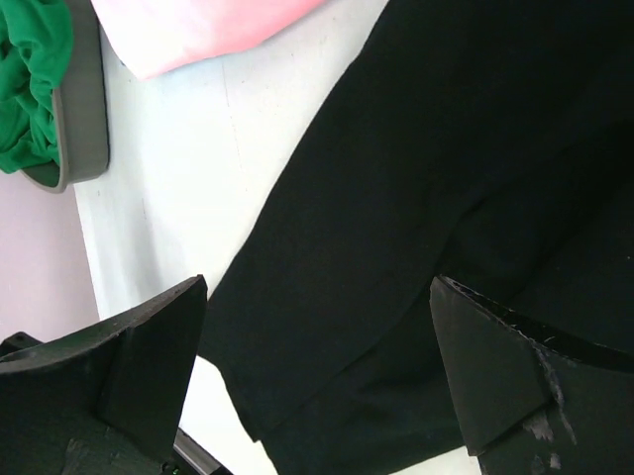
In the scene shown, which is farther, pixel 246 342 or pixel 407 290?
pixel 246 342

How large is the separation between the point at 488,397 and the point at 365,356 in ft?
0.57

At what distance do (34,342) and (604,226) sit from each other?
1.603 ft

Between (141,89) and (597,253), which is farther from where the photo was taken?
(141,89)

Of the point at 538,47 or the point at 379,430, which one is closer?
the point at 538,47

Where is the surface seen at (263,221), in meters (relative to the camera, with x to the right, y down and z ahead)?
(-0.048, -0.016, 0.315)

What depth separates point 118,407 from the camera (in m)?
0.08

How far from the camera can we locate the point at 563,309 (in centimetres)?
17.7

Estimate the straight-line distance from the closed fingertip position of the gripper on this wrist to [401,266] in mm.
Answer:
97

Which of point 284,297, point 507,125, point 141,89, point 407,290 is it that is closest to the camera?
point 507,125

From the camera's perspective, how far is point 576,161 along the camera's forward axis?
0.17 m

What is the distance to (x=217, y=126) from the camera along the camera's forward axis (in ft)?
1.10

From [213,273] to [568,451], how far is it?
360mm

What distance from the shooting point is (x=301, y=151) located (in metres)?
0.27

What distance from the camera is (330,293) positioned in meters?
0.28

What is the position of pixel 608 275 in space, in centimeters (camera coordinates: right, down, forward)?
(12.2, 1.5, 16.3)

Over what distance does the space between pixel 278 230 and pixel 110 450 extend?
0.749 ft

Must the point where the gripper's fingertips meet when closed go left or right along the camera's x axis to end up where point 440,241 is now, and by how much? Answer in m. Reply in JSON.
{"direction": "right", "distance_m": 0.066}

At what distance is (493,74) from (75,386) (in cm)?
19.3

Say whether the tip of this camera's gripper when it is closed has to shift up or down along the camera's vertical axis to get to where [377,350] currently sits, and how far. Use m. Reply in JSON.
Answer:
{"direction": "down", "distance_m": 0.057}

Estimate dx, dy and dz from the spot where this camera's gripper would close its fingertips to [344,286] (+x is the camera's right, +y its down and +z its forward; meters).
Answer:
(0.017, 0.015, 0.118)

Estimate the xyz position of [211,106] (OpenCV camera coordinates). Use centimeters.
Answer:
(-9.6, -11.7, 33.6)

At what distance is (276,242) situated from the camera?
0.31 m

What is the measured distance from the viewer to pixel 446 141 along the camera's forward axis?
0.20 m

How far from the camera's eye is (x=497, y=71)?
0.17 meters

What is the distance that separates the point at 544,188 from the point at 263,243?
210 mm

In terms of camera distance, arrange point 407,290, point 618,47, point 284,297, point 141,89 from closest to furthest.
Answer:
point 618,47, point 407,290, point 284,297, point 141,89
